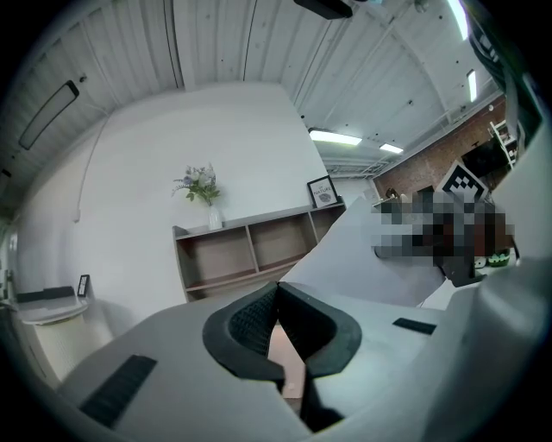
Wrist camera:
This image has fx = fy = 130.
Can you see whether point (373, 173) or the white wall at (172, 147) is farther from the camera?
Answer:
It's point (373, 173).
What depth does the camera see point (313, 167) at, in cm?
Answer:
I'd estimate 93.6 centimetres.
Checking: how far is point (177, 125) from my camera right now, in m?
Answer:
Depth: 0.738 metres.
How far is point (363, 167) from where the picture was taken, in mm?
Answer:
It's 4489 millimetres away.
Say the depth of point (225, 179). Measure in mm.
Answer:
I'd estimate 737 millimetres.
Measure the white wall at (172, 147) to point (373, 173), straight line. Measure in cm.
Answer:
I get 694.0 centimetres.
